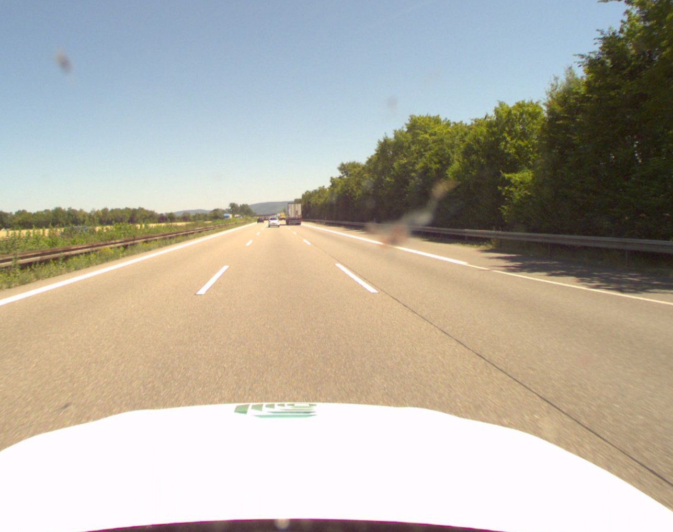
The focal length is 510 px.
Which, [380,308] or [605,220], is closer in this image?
[380,308]

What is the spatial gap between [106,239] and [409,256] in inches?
462

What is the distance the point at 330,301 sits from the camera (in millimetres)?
9159

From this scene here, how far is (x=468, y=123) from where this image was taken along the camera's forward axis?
38.4 meters

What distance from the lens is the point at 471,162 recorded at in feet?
96.9

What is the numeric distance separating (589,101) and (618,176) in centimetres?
304

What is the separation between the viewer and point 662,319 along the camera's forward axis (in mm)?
7810

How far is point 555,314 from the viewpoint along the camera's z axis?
26.8ft

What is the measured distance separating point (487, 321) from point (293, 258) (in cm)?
1146

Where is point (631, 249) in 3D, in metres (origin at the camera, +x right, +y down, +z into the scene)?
(8.26, -0.55, 15.81)

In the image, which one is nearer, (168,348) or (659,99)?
(168,348)

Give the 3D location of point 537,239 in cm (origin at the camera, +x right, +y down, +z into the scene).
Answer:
(727, -107, 2003)

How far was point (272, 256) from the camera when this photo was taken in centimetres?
1955

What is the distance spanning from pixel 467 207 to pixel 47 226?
74.0ft

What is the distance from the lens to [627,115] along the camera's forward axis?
17001 millimetres

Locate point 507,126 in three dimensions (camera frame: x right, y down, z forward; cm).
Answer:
(855, -713, 2680)

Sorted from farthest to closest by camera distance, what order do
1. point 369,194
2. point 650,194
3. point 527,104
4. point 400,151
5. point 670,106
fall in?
point 369,194 > point 400,151 > point 527,104 > point 650,194 > point 670,106

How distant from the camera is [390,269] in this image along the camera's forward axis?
14526mm

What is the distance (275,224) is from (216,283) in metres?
63.9

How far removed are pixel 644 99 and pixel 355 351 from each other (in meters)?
16.2

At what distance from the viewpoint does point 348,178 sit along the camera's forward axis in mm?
75038

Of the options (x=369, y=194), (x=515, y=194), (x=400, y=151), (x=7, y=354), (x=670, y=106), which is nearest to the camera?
(x=7, y=354)

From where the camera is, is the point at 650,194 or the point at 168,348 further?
the point at 650,194
